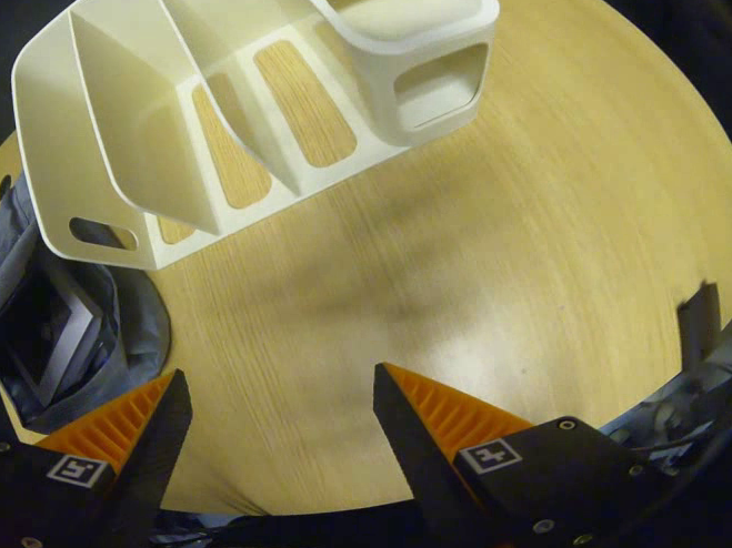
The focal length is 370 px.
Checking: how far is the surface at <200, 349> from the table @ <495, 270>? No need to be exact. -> ~259 millimetres
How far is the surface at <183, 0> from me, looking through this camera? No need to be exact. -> ~193 millimetres
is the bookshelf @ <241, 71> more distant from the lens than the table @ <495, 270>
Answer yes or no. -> yes
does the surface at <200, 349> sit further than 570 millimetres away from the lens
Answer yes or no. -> no
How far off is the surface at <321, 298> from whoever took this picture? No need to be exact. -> ~277 millimetres
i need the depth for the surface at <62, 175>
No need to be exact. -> ~210 millimetres
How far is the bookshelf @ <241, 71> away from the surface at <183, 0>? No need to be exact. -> ~113 millimetres
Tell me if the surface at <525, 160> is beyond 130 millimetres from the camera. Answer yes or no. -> yes
